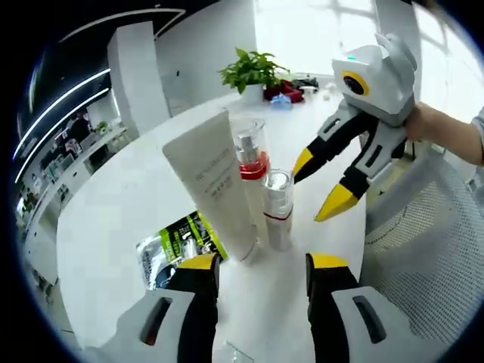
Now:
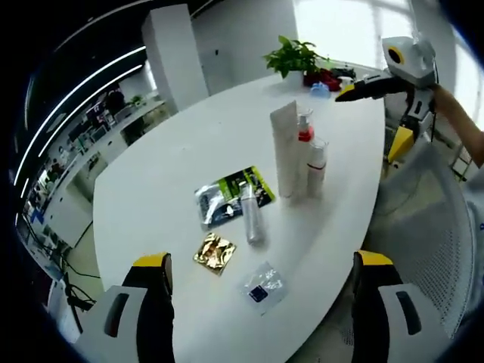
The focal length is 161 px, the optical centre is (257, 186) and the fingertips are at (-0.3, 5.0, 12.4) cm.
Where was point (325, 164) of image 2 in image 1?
[291, 211]
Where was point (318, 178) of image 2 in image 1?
[282, 230]
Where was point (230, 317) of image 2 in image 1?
out of view
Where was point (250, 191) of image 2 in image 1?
[192, 250]
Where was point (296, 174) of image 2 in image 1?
[249, 227]
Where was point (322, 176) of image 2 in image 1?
[288, 227]
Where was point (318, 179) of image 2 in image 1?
[283, 231]
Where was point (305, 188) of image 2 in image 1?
[267, 241]
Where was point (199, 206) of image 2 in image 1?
[141, 265]
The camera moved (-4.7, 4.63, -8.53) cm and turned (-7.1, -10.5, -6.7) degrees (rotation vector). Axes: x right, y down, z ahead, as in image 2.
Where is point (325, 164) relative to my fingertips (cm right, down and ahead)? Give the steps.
Match in image 1: (291, 211)
Lens distortion: small
Corrected for the turn = (291, 211) rotated by (7.1, 10.5, 6.7) degrees = (321, 197)
Shift in y = 197 - 164 = 33 px
Pixels from centre = 197 - 186 = 11 px
Depth = (focal length · move down - pixels from centre · move ahead) / shift = (161 · 4.63 - 11 · (-8.53)) / 33 = (745.43 - (-93.83)) / 33 = 839.26 / 33 = 25.4 cm
Right of the camera ≈ 11.5 cm
Down from the camera ≈ -3.7 cm
From the fingertips = (right, down, depth) - fingertips = (11.5, -3.7, 25.4) - (-0.3, 5.0, 12.4) = (11.8, -8.7, 13.0) cm
Is that point where the fingertips would close? no
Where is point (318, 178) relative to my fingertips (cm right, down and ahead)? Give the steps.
Match in image 1: (282, 230)
Lens distortion: small
Corrected for the turn = (282, 230) rotated by (7.1, 10.5, 6.7) degrees = (308, 215)
Shift in y = 215 - 178 = 37 px
Pixels from centre = 215 - 186 = 29 px
Depth = (focal length · move down - pixels from centre · move ahead) / shift = (161 · 4.63 - 29 · (-8.53)) / 37 = (745.43 - (-247.37)) / 37 = 992.8 / 37 = 26.8 cm
Right of the camera ≈ 10.6 cm
Down from the camera ≈ -1.3 cm
From the fingertips = (right, down, depth) - fingertips = (10.6, -1.3, 26.8) - (-0.3, 5.0, 12.4) = (10.9, -6.3, 14.4) cm
Is that point where the fingertips would close? no
